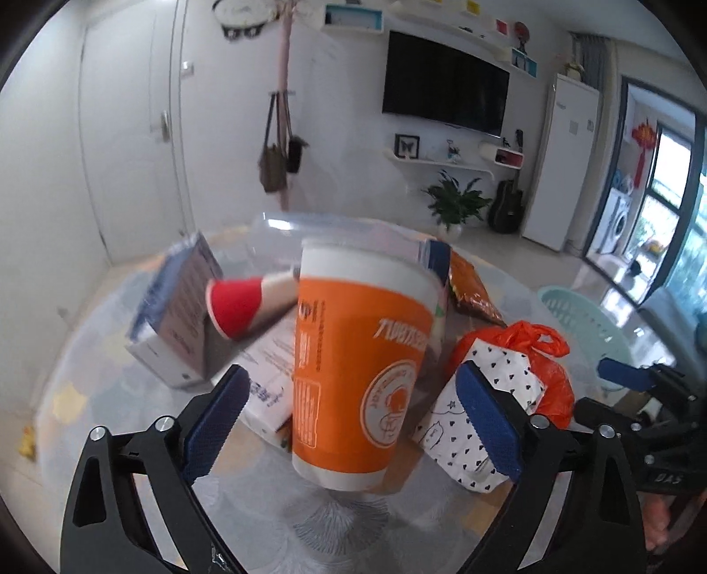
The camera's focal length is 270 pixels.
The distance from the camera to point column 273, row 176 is 1.300m.
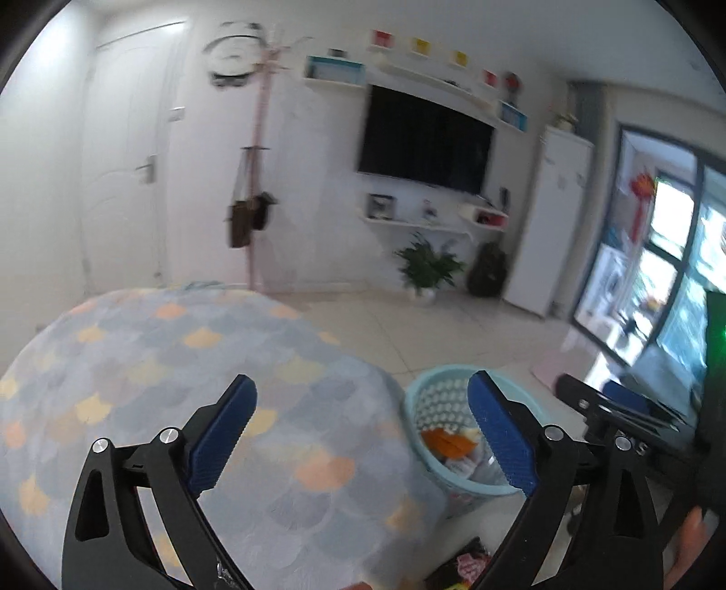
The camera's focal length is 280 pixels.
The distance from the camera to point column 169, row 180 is 1.386m.
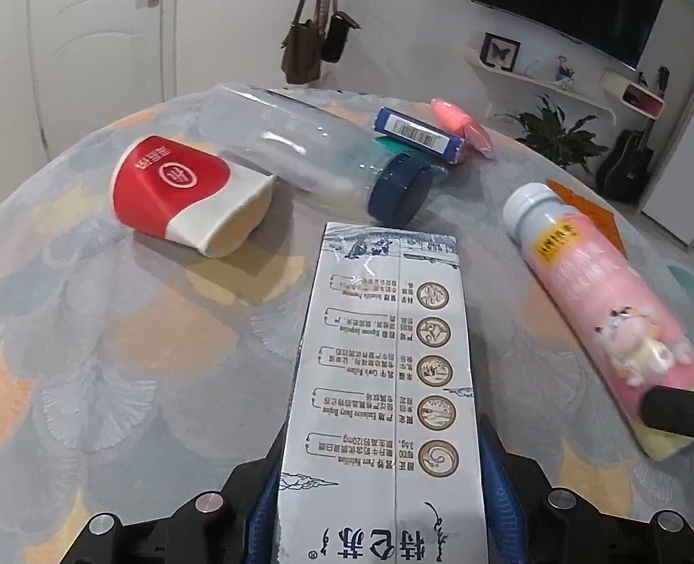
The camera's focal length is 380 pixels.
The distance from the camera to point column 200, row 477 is 0.114m.
